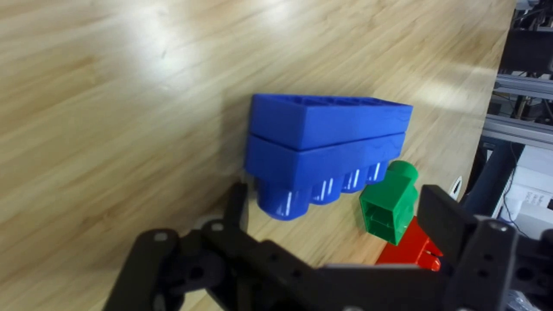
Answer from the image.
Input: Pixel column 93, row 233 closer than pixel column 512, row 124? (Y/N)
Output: Y
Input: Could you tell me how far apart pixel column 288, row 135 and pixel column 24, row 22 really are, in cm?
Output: 9.6 cm
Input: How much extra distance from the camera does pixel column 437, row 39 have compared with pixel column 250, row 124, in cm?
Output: 17.3 cm
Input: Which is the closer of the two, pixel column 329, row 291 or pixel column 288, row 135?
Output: pixel column 329, row 291
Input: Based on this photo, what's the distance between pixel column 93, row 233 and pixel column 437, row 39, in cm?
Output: 34.9 cm
